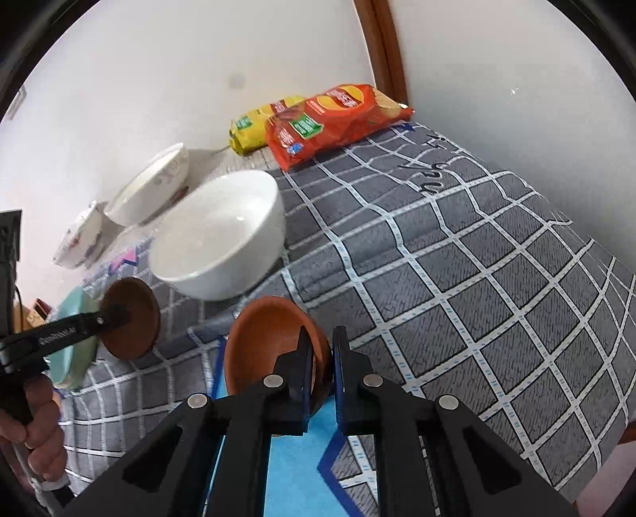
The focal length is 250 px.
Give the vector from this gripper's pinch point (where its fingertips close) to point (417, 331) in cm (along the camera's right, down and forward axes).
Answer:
(5.6, 0.0, 0.8)

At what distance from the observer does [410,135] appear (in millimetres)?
288

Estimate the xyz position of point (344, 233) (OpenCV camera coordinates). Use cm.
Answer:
(1.6, -2.8, 18.2)

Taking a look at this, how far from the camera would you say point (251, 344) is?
0.122 m

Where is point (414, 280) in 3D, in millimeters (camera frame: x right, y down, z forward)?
(62, 6, 159)

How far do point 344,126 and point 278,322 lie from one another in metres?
0.254

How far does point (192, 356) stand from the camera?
0.166 meters

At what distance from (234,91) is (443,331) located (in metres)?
0.534

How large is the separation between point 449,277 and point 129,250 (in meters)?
0.411

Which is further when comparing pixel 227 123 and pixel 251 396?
pixel 227 123

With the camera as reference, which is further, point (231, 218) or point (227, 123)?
point (227, 123)

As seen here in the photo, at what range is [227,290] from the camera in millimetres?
162

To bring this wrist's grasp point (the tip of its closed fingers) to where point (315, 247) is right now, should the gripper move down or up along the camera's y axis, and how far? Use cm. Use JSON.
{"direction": "up", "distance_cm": 5.4}

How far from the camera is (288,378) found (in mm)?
78

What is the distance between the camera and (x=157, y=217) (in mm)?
329

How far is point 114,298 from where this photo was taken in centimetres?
16.4

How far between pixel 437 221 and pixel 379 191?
6.4cm

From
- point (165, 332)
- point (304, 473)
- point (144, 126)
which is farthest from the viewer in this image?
point (144, 126)

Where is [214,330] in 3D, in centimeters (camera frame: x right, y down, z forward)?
(-8.2, 4.5, 16.7)

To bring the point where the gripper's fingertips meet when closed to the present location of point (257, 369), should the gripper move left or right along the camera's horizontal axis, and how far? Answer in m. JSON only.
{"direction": "left", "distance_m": 0.036}

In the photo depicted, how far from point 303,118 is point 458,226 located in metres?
0.230

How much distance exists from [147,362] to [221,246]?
0.131 metres

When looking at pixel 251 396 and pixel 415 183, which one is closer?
pixel 251 396

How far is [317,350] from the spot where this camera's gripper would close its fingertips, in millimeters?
28

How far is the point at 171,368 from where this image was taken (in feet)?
0.535

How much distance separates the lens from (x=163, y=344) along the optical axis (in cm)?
16.5

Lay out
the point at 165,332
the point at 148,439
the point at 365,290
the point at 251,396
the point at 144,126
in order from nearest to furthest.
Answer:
1. the point at 148,439
2. the point at 251,396
3. the point at 365,290
4. the point at 165,332
5. the point at 144,126
